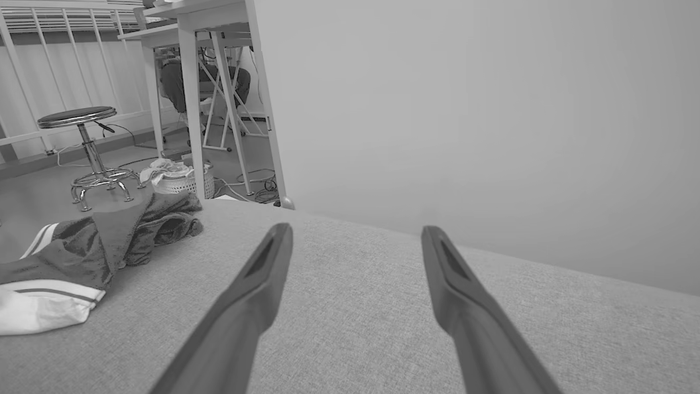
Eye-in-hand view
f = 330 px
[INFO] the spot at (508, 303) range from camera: 288 millimetres
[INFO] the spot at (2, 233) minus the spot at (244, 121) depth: -1648 millimetres
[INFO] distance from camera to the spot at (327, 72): 655 millimetres
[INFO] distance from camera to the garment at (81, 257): 335 millimetres
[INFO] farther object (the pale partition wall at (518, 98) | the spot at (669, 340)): The pale partition wall at (518, 98)
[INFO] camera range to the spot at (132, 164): 2327 millimetres
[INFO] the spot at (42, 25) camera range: 2209 millimetres
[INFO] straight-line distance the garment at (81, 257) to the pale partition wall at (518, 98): 604 millimetres
